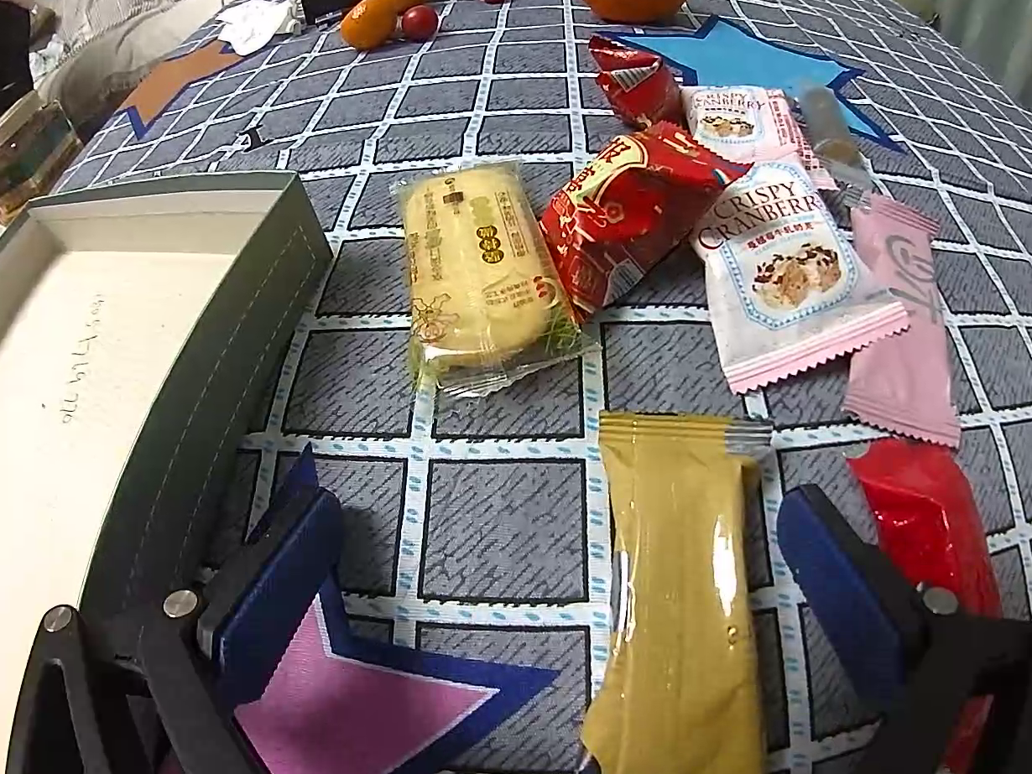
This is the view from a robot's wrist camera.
Which side of centre, left or right, is the only one the white-and-pink pack seen at [791, 298] is present in? Right
Where should a robot be, right or left of the blue star cutout seen at [717, 55], to pull it away from the side edge of the picture it's nearest? Left
